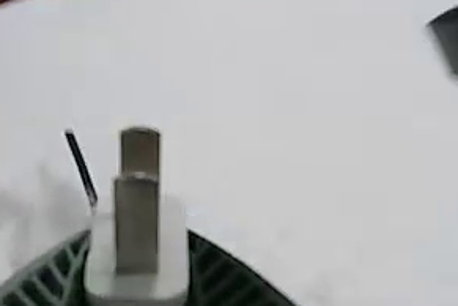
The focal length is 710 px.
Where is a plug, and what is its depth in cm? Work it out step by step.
Pixel: (137, 257)
Opposite edges: (85, 278), (188, 278)
Apparent size = 188 - 85 = 103 px
Actual size ≈ 1.5 cm
Distance = focal length * actual size / apparent size = 710 * 1.5 / 103 = 10.3 cm
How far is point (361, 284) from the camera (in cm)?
30.8
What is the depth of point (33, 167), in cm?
36.0
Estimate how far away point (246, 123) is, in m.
0.40
